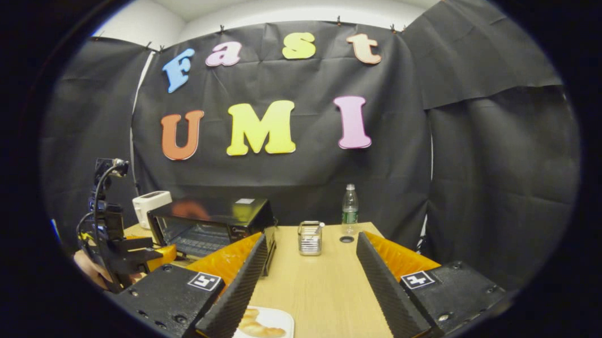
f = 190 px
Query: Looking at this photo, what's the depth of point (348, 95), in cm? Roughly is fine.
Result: The camera is 86 cm from point (348, 95).
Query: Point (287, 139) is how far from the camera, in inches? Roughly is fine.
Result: It's about 35 in away.
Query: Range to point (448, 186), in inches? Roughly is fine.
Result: Somewhere near 26 in.
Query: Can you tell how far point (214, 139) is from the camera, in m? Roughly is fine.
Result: Roughly 0.87 m from the viewpoint.
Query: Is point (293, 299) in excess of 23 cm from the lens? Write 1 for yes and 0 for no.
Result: 1
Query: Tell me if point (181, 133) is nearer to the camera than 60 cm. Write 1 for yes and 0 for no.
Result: 0
